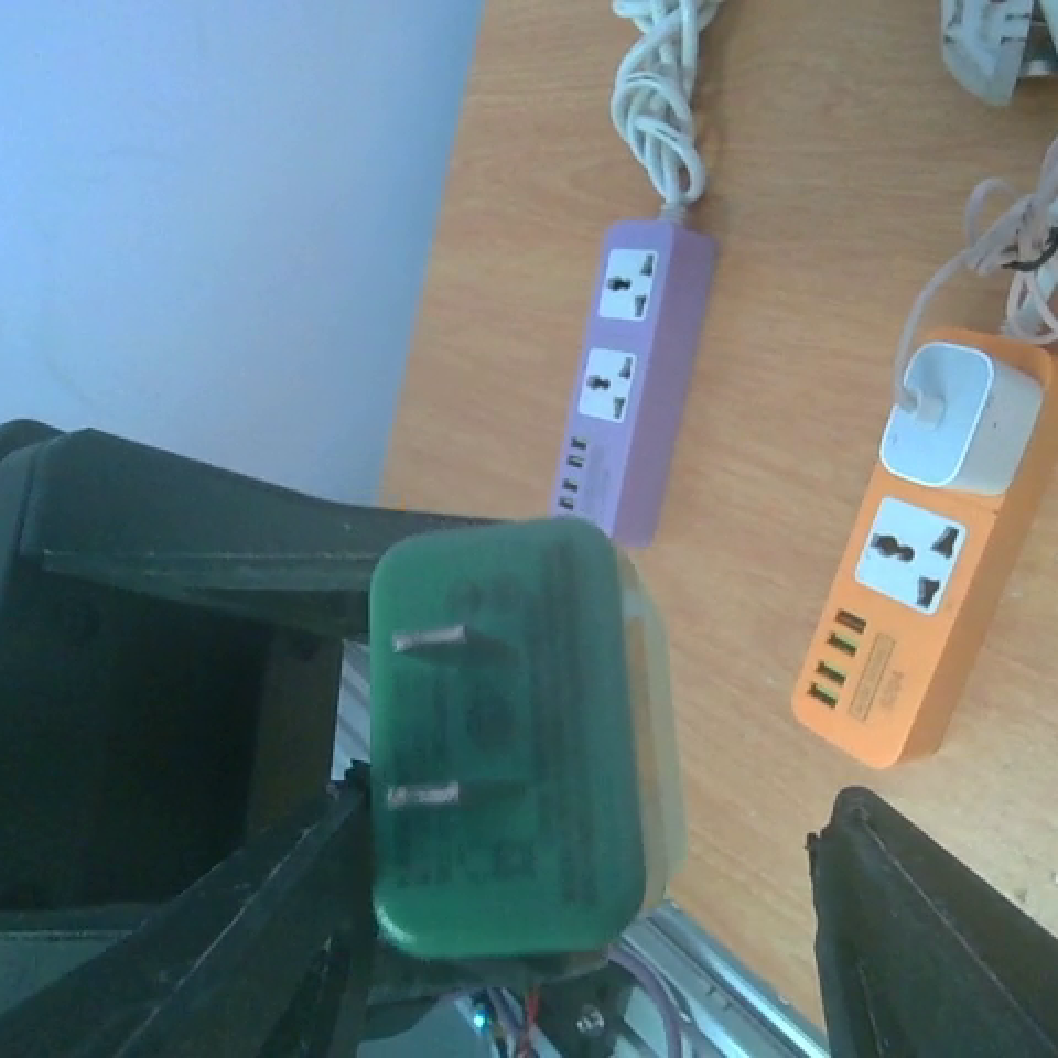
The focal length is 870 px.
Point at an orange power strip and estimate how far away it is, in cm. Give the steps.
Location: (895, 644)
Edges: (859, 517), (1006, 577)
Size in pixels = sqrt((1006 - 859)^2 + (577 - 517)^2) = 159 px
Actual size: about 5.5 cm
Distance from the camera = focal length * actual size / size in pixels = 870 * 5.5 / 159 = 30.1 cm
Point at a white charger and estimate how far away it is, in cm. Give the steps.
Location: (964, 439)
Edges: (938, 487), (985, 354)
Size in pixels = sqrt((985 - 938)^2 + (487 - 354)^2) = 141 px
Actual size: about 4.1 cm
Distance from the camera = focal length * actual size / size in pixels = 870 * 4.1 / 141 = 25.3 cm
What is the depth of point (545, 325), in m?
0.514
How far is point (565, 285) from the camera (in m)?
0.502
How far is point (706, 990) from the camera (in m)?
0.400
